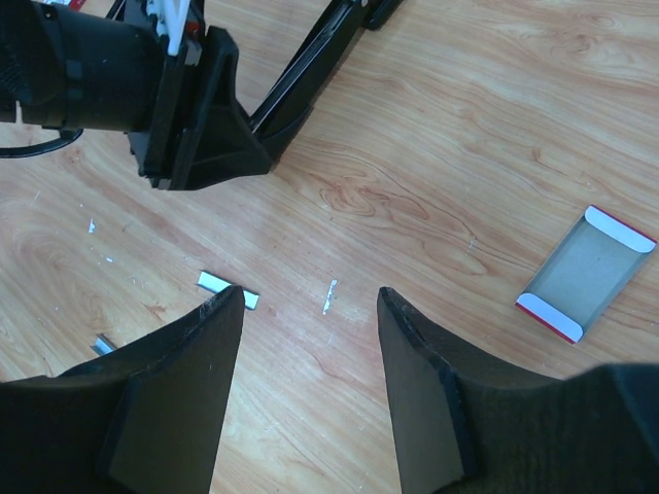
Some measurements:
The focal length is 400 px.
Operator: Can you tell how far pixel x=628, y=199 is from the camera in cm? Answer in JSON.
Robot: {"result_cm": 23.3}
Operator: Can you tell how far pixel x=340, y=445 is from the camera in cm? Answer in JSON.
Robot: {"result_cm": 27.3}
Operator: Can you tell how far pixel x=644, y=301 is from the camera in cm? Answer in JSON.
Robot: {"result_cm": 22.4}
Operator: Can you tell how far pixel x=599, y=180 is from the camera in cm? Answer in JSON.
Robot: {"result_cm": 23.9}
Operator: Can you tell how far pixel x=74, y=477 is from the camera in cm? Answer in JSON.
Robot: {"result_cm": 5.6}
